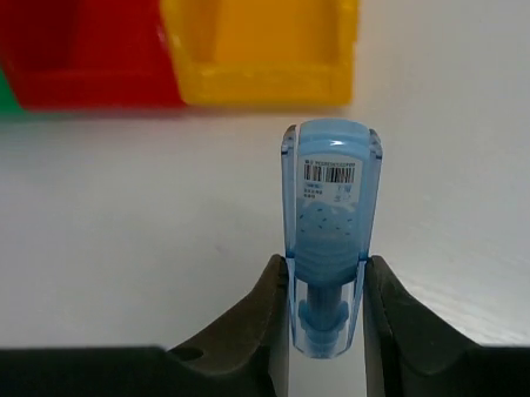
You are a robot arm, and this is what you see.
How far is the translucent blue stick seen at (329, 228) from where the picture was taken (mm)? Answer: about 123 millimeters
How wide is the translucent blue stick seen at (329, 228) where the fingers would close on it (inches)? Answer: about 0.9 inches
